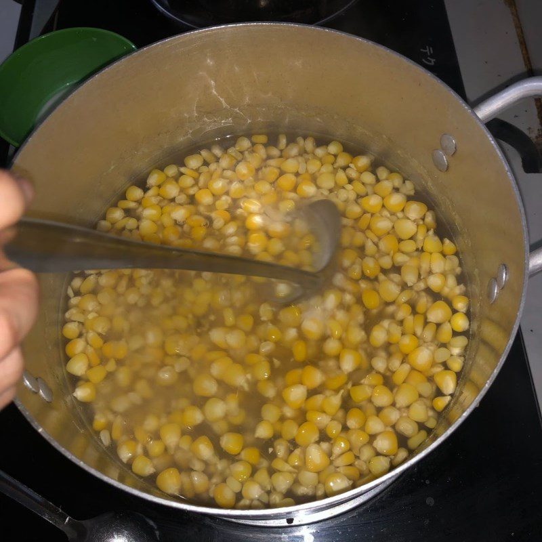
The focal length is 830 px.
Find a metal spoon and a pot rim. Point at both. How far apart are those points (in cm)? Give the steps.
Metal spoon: at (139, 254), depth ≈ 35.1 cm
Pot rim: at (391, 473), depth ≈ 34.6 cm
Gap across the image ≈ 14.0 cm
Depth gap = 35.1 - 34.6 = 0.5 cm
Distance = √(gap across the image² + depth gap²) = √(14.0² + 0.5²) = 14.0 cm
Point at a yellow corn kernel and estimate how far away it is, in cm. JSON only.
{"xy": [170, 435], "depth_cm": 43.5}
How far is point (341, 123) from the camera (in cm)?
49.4
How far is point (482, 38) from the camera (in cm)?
50.6
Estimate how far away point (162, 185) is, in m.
0.502
